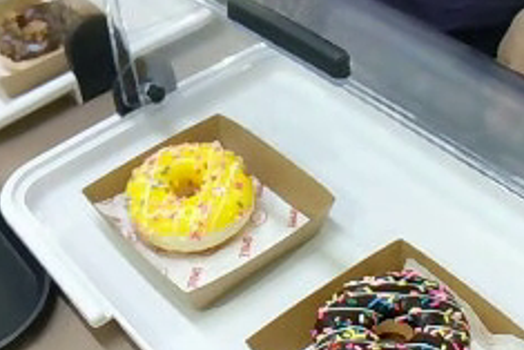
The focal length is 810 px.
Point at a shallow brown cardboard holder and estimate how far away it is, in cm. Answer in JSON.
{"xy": [279, 175], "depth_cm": 59.5}
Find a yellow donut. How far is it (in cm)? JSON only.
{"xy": [190, 197], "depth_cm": 56.5}
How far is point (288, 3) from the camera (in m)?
0.436
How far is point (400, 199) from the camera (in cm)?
59.5
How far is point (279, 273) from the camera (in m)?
0.549
